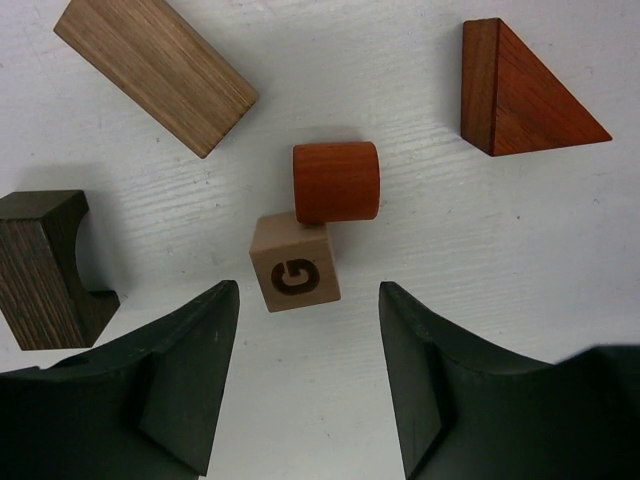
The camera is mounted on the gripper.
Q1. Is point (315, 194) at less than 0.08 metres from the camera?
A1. no

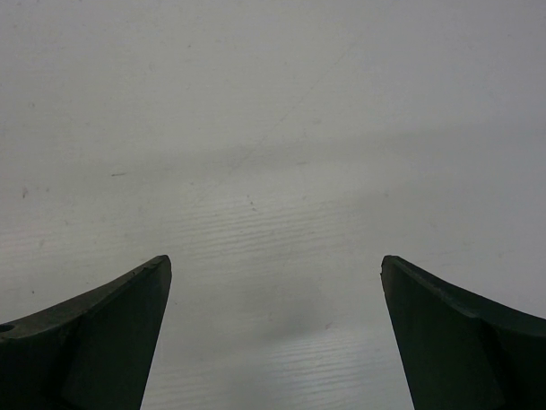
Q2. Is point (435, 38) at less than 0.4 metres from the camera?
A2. yes

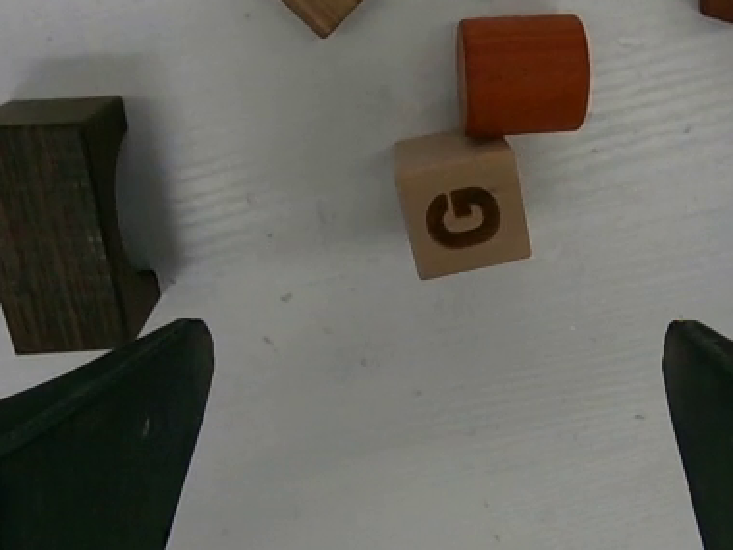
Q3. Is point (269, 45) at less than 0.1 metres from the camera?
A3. no

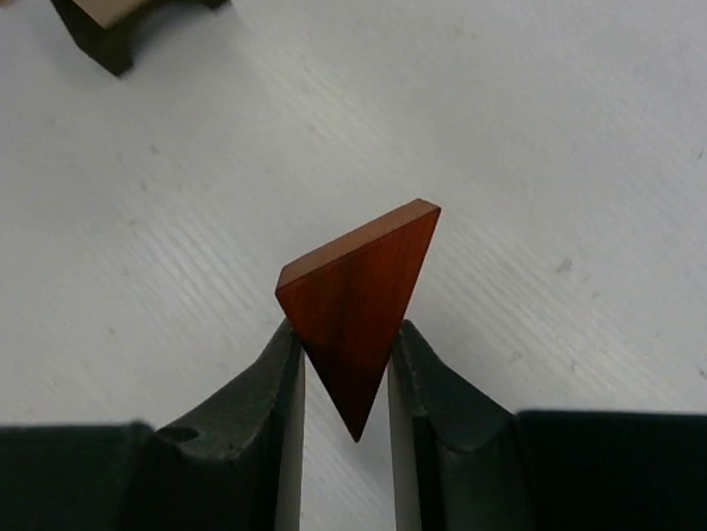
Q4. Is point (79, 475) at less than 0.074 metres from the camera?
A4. yes

